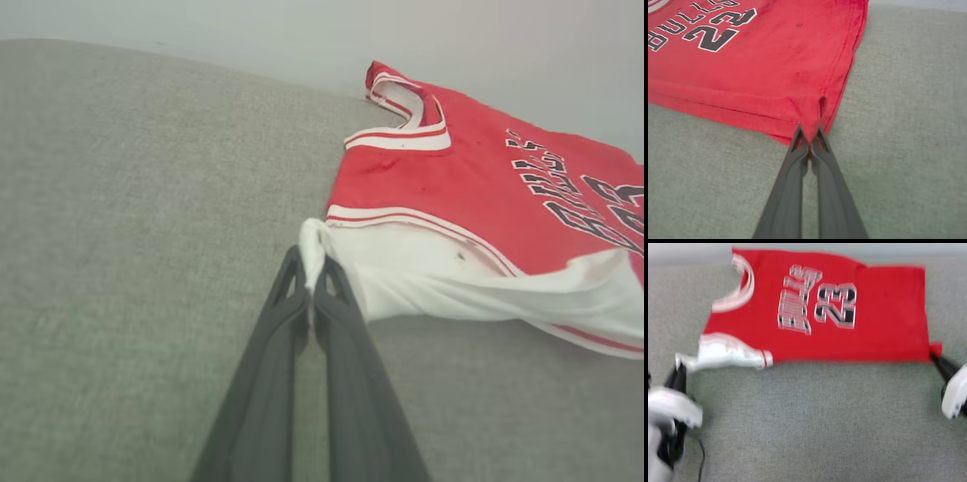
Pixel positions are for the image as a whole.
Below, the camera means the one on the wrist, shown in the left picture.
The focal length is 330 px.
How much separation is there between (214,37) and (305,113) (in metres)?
0.264

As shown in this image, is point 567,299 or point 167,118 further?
point 167,118

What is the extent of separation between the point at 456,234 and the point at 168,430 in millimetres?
153

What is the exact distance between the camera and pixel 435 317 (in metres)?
0.159

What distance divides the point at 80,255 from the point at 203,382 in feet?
0.260

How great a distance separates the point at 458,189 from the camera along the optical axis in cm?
21.1

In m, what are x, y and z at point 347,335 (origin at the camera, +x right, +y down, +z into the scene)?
(0.005, 0.020, 0.071)

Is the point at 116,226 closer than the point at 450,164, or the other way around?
the point at 116,226

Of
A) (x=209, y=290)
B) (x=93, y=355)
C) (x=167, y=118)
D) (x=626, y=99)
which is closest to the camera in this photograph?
(x=93, y=355)

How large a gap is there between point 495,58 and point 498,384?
43.4 centimetres

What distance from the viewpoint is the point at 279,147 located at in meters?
0.220

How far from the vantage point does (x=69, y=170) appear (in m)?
0.171

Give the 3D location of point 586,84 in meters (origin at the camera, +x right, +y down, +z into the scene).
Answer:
(0.365, -0.216, 0.432)

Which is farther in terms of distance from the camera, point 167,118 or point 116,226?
point 167,118

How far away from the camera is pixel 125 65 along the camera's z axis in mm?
262

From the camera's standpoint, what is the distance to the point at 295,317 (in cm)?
7.4

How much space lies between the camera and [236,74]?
0.945ft

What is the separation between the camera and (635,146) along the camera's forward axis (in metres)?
0.497

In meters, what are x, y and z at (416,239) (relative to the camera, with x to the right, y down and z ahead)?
(0.049, -0.001, 0.171)

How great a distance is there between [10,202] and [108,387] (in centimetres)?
10.8

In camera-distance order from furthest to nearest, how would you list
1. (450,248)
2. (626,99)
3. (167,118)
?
(626,99) > (167,118) > (450,248)

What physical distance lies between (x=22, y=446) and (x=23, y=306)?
0.051m

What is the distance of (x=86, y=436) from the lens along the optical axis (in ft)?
0.347
